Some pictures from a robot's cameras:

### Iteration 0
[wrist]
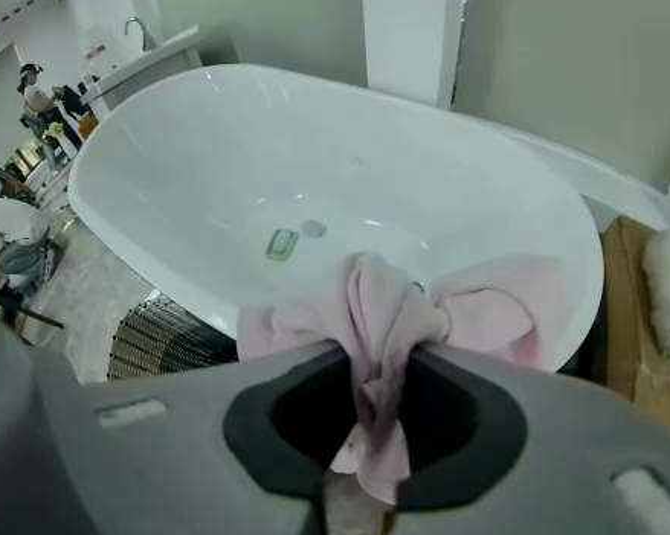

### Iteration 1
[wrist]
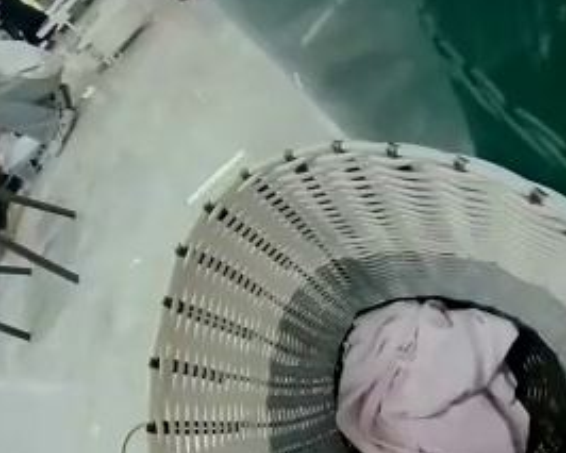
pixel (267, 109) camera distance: 94.4 centimeters
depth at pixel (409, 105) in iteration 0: 49.5 centimeters
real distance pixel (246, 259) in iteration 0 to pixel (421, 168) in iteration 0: 69.8 centimeters
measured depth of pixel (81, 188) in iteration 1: 132.1 centimeters
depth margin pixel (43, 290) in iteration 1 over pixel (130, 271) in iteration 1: 25.4 centimeters
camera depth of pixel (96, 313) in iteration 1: 94.7 centimeters
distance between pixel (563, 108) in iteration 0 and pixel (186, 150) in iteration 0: 131.3 centimeters
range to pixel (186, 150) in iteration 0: 76.7 centimeters
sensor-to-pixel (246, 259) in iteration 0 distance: 87.0 centimeters
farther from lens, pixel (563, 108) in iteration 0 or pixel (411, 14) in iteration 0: Pixel (563, 108) in iteration 0
